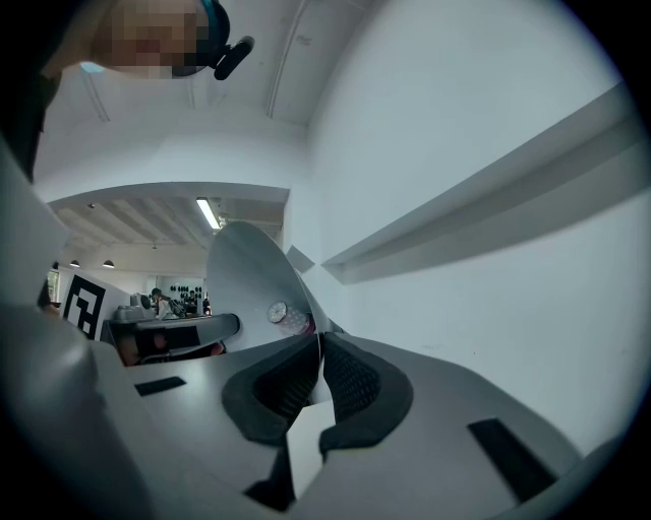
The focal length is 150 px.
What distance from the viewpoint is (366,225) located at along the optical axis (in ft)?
1.872

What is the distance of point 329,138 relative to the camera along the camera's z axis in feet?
2.920

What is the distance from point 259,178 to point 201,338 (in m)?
1.289

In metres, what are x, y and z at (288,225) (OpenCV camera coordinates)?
(-0.280, -0.249, 1.147)

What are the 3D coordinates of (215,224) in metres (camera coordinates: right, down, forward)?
(-2.411, -0.739, 2.934)

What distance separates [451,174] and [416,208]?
125 mm

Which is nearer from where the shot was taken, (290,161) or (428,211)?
(428,211)

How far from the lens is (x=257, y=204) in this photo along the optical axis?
2.958 m

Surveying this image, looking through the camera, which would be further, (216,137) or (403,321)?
(216,137)

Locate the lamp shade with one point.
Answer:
(249, 274)

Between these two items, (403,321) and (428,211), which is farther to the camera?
(403,321)

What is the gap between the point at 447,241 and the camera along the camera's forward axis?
1.389 ft

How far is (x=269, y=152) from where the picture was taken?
3.870 feet

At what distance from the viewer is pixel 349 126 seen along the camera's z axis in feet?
2.169

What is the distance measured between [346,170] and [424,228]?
0.466m

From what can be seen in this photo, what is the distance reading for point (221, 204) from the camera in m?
2.734

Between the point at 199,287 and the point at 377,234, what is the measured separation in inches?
302.82

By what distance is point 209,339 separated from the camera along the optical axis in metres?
0.115
